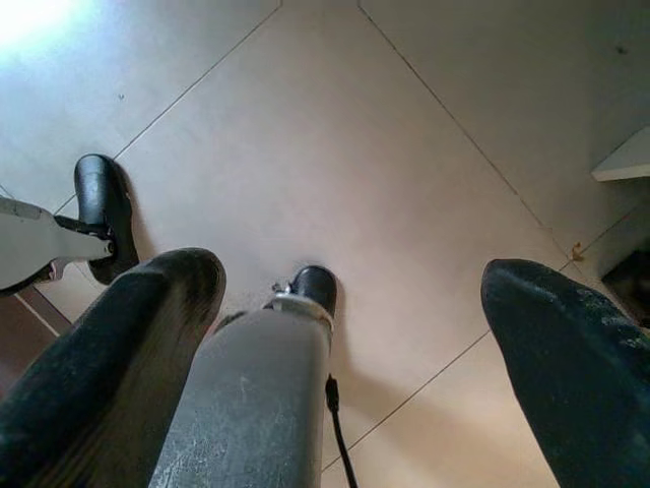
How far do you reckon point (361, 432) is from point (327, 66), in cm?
~55.1 centimetres.

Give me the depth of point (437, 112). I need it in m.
~0.578 metres.

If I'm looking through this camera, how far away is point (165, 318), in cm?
~7.0 centimetres.

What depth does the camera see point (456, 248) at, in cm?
~60.5 centimetres.

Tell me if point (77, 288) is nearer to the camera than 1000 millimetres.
Yes.

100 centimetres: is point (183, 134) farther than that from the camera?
No.

